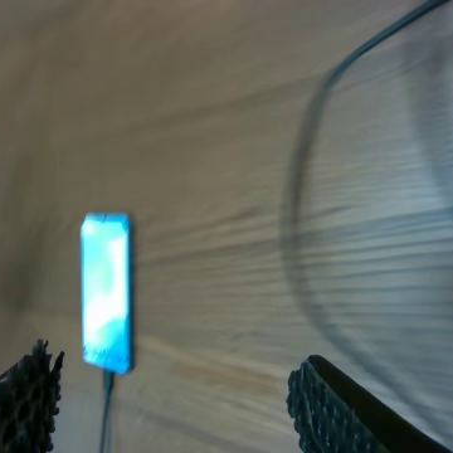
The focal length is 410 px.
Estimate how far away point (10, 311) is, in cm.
56.6
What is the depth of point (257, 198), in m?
0.324
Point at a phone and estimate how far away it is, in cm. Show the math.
Pixel: (105, 227)
Opposite edges: (105, 214), (107, 369)
Size in the image = sqrt((107 - 105)^2 + (369 - 214)^2) = 155 px
Actual size ≈ 16.2 cm
Distance = focal length * actual size / size in the image = 410 * 16.2 / 155 = 42.9 cm
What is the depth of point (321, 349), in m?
0.294
